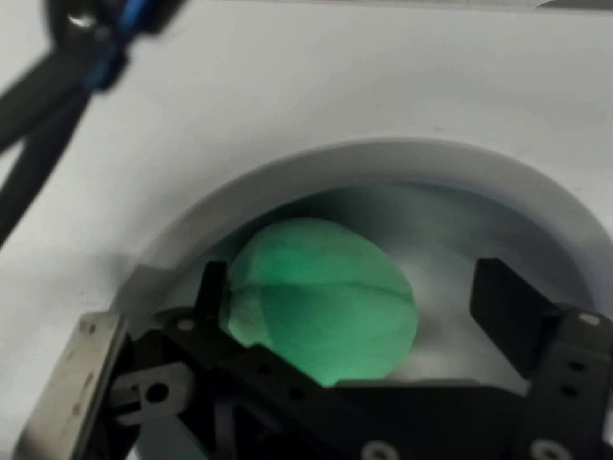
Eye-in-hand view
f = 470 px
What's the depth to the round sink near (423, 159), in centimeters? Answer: 11 cm
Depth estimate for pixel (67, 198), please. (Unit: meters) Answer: 0.11 m
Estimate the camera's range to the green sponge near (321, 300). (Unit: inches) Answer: 5 in
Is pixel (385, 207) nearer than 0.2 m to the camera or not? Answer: Yes
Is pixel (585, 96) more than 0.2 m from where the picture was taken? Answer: No
